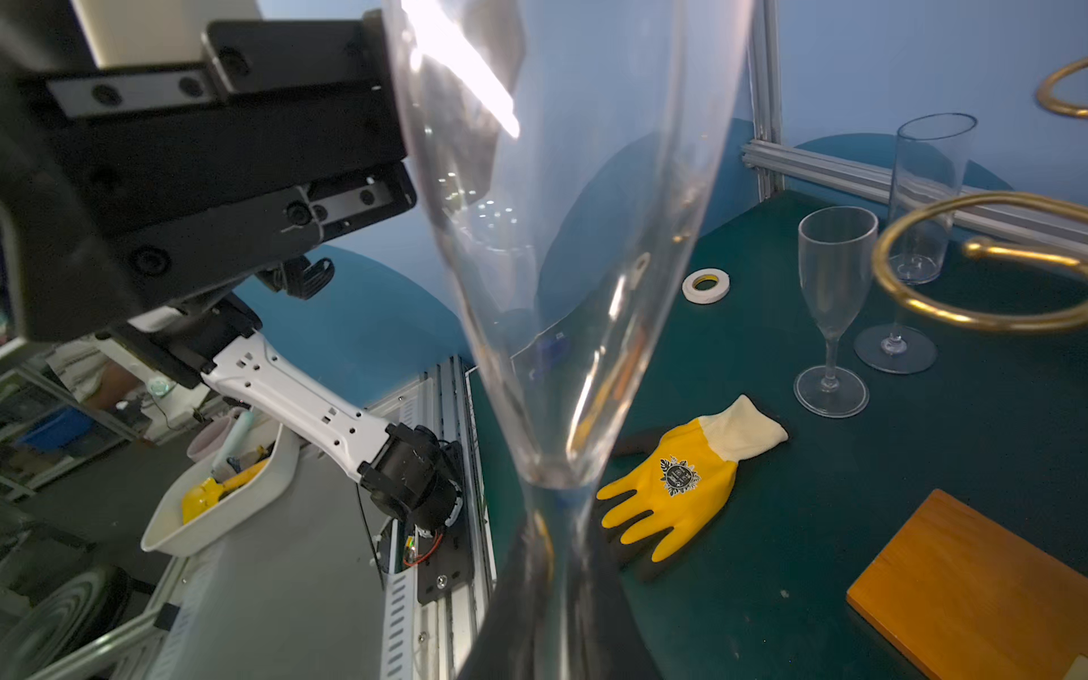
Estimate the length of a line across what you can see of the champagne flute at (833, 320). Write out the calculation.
Physical span ≈ 22.0 cm
Opposite edges: (828, 416), (839, 206)
Apparent span = sqrt((839 - 828)^2 + (416 - 206)^2) = 210 px
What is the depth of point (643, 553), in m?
0.387
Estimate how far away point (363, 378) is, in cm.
76.3
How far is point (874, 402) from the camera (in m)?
0.414
